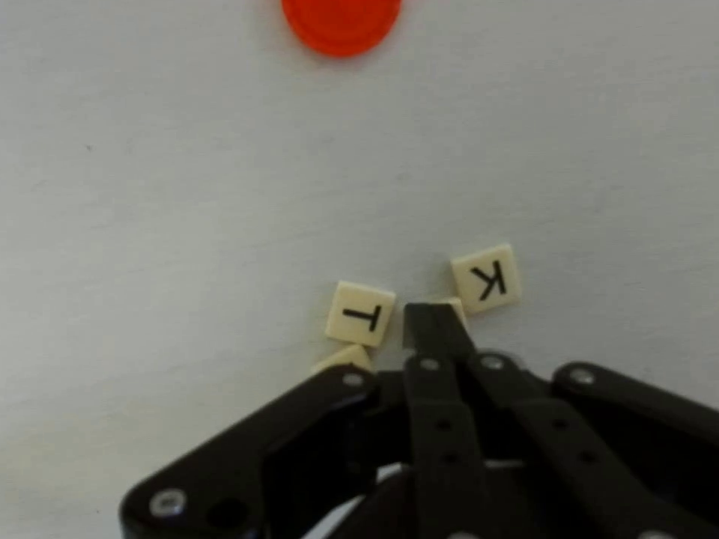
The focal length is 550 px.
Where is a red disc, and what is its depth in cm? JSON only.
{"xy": [342, 25], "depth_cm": 15.0}
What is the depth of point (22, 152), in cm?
15.7
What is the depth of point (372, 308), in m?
0.175
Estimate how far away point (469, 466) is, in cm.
8.7
